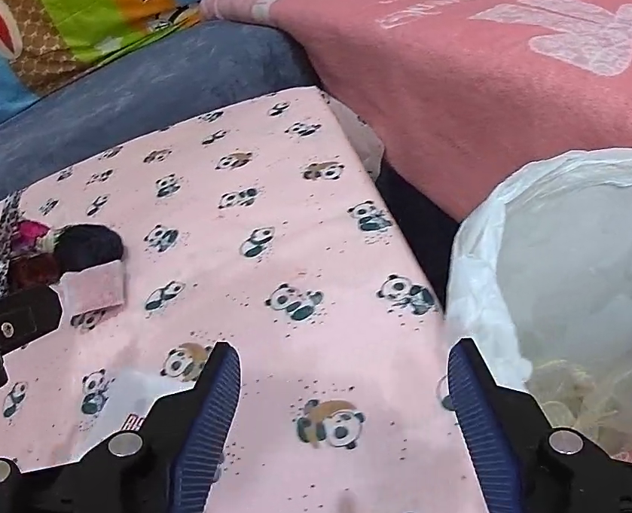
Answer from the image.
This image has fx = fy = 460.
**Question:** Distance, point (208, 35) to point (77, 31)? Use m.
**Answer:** around 0.323 m

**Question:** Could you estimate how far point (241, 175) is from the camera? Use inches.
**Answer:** around 16.8 in

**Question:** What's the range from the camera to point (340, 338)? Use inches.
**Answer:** around 10.5 in

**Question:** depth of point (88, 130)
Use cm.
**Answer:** around 69.5 cm

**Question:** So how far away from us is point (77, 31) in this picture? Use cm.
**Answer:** around 88.7 cm

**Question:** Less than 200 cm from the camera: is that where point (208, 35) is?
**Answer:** yes

